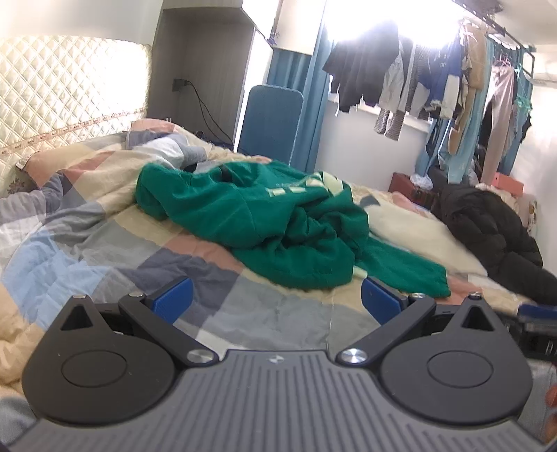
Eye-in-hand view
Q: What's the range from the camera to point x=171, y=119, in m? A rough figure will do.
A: About 1.55 m
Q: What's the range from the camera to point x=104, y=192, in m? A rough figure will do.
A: About 0.57 m
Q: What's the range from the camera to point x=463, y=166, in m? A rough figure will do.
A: About 1.50 m
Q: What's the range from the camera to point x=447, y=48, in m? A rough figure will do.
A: About 1.18 m
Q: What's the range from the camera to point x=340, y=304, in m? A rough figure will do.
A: About 0.45 m
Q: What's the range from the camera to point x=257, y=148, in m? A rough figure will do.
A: About 1.69 m
